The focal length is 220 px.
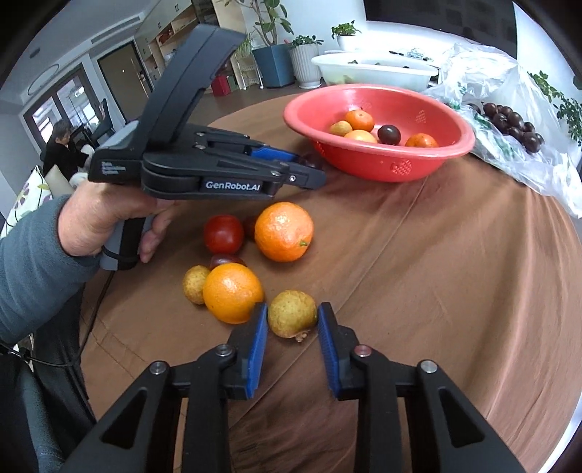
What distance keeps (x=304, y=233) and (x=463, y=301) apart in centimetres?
11.9

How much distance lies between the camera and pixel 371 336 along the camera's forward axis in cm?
11.8

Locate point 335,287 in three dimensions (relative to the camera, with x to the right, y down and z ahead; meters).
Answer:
(0.028, 0.022, 0.141)

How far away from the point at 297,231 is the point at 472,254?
13.7cm

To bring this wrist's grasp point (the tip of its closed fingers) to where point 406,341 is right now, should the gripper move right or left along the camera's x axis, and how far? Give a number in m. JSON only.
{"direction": "right", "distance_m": 0.066}

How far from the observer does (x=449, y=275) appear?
12.7cm

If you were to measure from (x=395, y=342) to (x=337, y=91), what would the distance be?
0.281 m

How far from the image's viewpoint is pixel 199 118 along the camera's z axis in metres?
1.881

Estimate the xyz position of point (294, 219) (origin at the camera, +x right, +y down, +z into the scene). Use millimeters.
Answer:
(2, -21, 137)

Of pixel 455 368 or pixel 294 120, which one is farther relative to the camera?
pixel 294 120

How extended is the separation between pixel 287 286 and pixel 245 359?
0.247ft

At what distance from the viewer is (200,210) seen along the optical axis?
210 millimetres

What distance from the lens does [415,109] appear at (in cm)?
20.6

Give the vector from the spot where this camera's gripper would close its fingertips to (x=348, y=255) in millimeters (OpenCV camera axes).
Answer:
(38, -34, 23)

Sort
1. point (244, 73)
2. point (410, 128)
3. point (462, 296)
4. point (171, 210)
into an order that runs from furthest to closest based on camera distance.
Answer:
point (244, 73) → point (410, 128) → point (171, 210) → point (462, 296)

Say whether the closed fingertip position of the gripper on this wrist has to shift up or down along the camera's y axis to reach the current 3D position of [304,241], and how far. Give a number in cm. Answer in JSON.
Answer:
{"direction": "up", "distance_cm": 4.4}

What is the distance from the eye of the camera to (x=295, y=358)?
0.119m

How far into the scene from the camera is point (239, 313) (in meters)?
0.120

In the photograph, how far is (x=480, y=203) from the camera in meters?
0.156

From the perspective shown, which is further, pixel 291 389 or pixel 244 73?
pixel 244 73

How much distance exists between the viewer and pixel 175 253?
0.602ft

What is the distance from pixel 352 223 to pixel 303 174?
0.055 meters

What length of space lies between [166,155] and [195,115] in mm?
2636

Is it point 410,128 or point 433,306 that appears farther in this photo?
point 410,128

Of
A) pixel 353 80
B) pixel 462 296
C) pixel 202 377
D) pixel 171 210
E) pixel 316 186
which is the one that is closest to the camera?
pixel 202 377

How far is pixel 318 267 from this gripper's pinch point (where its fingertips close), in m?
0.038

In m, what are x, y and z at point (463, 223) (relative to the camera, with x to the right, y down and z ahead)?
(0.146, -0.025, 0.148)
